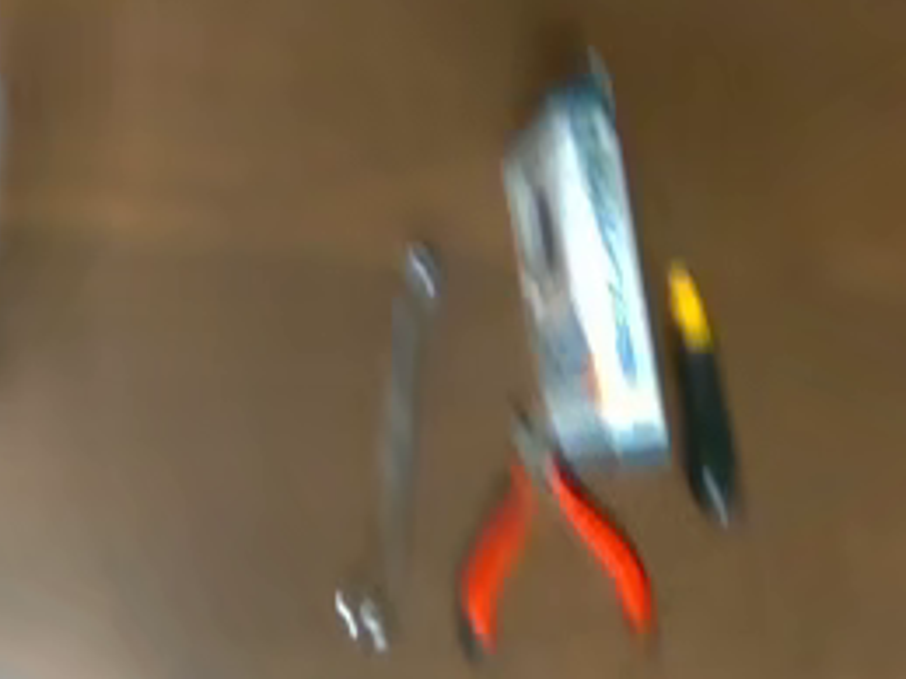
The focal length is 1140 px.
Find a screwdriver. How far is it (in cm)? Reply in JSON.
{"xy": [704, 418], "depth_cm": 49.0}
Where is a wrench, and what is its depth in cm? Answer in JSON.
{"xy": [362, 600], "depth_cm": 47.3}
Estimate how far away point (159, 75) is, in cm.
48.4
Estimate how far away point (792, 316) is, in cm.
49.9
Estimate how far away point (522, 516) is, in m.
0.481
